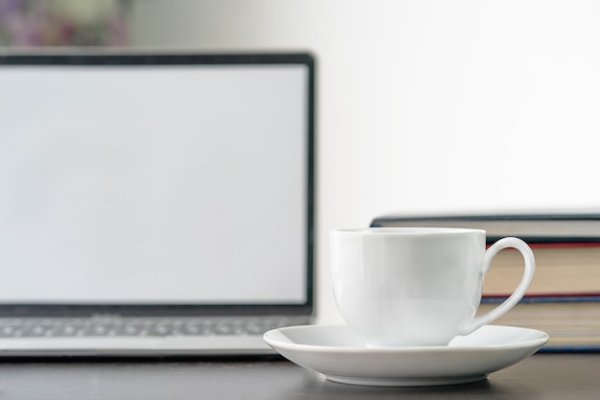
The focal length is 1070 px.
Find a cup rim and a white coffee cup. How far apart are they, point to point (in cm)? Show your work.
Cup rim: pixel (407, 231), depth ≈ 60.8 cm
White coffee cup: pixel (417, 283), depth ≈ 55.3 cm
Gap across the image ≈ 2.5 cm
Depth gap = 60.8 − 55.3 = 5.5 cm
Distance = √(gap across the image² + depth gap²) = √(2.5² + 5.5²) = 6.0 cm
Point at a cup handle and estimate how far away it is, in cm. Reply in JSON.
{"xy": [516, 294], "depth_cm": 56.1}
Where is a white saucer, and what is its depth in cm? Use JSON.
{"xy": [403, 360], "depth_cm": 51.7}
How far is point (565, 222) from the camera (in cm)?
64.9
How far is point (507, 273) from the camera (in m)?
0.67
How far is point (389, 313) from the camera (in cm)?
56.0
